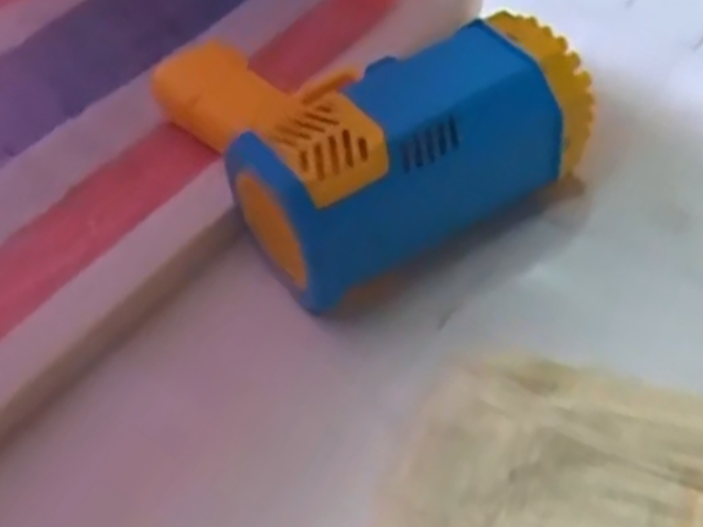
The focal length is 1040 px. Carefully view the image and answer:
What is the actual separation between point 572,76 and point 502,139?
45mm

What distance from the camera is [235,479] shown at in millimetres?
404

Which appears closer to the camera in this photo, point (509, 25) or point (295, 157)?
point (295, 157)

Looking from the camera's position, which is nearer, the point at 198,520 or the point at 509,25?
the point at 198,520

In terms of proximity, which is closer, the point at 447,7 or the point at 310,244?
the point at 310,244

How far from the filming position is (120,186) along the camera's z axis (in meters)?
0.484

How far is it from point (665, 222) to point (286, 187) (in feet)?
0.594

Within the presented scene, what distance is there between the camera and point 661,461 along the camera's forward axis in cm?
36.6

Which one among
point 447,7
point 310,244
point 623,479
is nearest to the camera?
point 623,479

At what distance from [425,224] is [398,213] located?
0.017 m

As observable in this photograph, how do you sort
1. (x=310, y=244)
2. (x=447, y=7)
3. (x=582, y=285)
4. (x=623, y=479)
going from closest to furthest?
(x=623, y=479) < (x=310, y=244) < (x=582, y=285) < (x=447, y=7)

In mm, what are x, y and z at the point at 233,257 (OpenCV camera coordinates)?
(-53, -2, 462)

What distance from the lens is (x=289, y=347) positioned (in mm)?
437

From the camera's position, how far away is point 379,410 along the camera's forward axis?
41.6 cm

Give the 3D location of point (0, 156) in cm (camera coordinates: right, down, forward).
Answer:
(-17.0, -5.2, 50.5)

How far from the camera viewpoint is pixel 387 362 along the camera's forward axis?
1.407ft

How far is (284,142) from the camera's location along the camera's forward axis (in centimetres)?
42.3

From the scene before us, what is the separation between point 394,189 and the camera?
409mm

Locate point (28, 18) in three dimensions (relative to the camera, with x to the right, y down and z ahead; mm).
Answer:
(-192, -146, 619)

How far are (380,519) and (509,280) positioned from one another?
0.138m

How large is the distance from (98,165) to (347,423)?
17.9cm

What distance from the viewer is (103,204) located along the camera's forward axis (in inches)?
18.74

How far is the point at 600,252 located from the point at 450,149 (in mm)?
91
